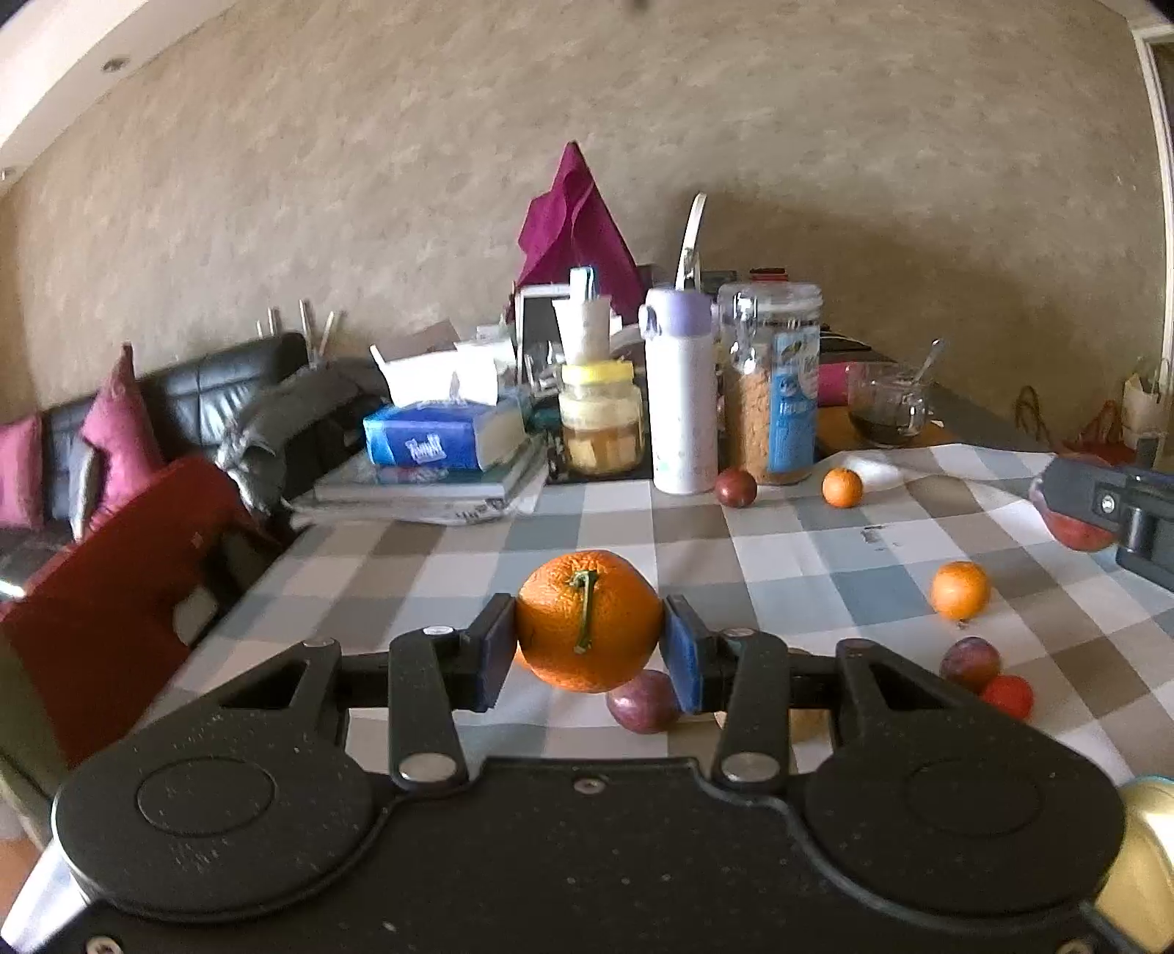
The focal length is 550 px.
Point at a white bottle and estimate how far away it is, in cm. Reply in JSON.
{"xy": [674, 319], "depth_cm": 45.9}
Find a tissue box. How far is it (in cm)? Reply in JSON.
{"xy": [458, 435], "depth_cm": 55.9}
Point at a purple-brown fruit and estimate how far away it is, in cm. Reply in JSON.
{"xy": [972, 660], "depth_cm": 22.9}
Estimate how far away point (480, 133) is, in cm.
137.0
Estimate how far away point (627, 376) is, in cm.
55.1
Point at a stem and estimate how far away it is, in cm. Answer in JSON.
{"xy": [585, 577], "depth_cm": 13.3}
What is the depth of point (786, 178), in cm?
135.6
